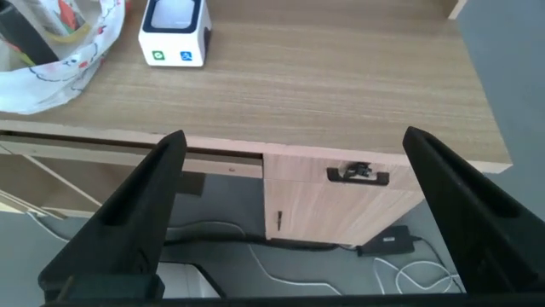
From where this photo was taken, how far away is the spot at (322,56)? No need to be exact. Tell me briefly.
Answer:
Estimated at 49 cm.
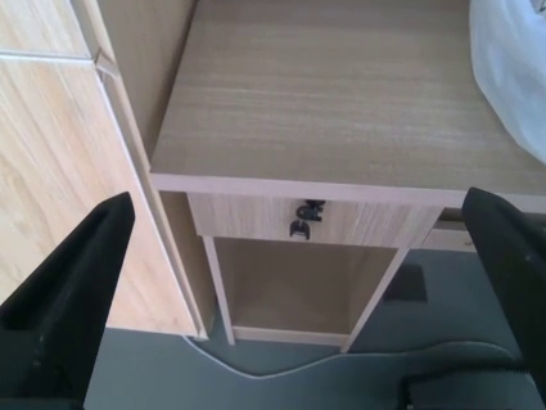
From where this photo was taken, how far away is the small black latch near (301,225)? No need to be exact. Tell me briefly.
Answer:
Estimated at 48 cm.
